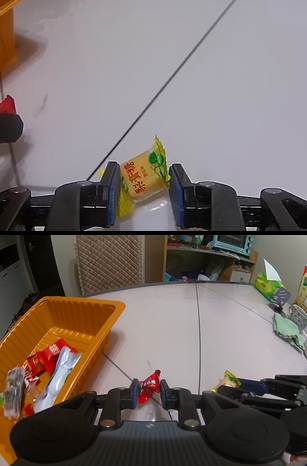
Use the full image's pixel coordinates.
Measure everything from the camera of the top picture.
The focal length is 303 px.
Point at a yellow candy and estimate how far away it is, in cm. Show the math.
Location: (142, 176)
Edges: (125, 161), (152, 195)
Apparent size = sqrt((152 - 125)**2 + (195 - 161)**2) = 43 px
Real size ~ 2.1 cm
Depth = focal length * real size / apparent size = 303 * 2.1 / 43 = 14.8 cm
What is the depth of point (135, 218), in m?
0.162
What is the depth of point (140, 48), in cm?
27.0
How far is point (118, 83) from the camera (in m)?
0.243
